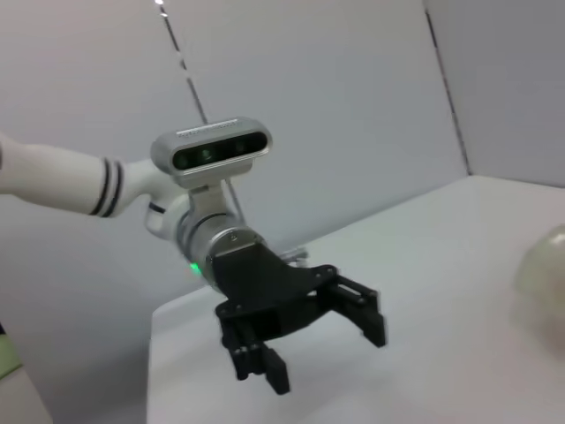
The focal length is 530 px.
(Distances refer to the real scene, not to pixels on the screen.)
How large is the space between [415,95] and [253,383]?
0.60 metres

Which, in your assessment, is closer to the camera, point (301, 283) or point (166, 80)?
point (301, 283)

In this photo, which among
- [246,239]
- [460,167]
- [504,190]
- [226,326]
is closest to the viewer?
[226,326]

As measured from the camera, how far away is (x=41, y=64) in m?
0.80

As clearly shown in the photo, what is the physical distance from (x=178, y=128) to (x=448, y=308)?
520mm

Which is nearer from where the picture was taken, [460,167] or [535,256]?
[535,256]

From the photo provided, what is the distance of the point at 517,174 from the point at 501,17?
0.24 m

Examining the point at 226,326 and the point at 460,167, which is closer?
the point at 226,326

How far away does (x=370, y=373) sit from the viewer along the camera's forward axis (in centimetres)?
49.2

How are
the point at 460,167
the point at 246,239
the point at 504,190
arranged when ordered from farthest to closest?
the point at 460,167
the point at 504,190
the point at 246,239

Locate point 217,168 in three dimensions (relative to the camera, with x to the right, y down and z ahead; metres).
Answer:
(-0.056, -0.036, 0.426)

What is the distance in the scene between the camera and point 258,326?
1.283 ft

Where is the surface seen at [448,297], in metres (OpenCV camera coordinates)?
(0.172, 0.090, 0.577)

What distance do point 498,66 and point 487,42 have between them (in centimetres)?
3.9

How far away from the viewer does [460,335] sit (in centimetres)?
49.9

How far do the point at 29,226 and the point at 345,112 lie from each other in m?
0.54

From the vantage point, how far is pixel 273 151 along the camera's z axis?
90.5 cm

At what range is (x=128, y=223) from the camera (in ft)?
2.87

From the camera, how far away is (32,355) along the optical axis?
2.914 ft

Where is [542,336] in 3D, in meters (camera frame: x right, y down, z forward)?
(0.213, 0.103, 0.453)

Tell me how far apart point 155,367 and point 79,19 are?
519 millimetres

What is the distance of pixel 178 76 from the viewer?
84.9cm

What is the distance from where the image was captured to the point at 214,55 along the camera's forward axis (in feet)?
2.80
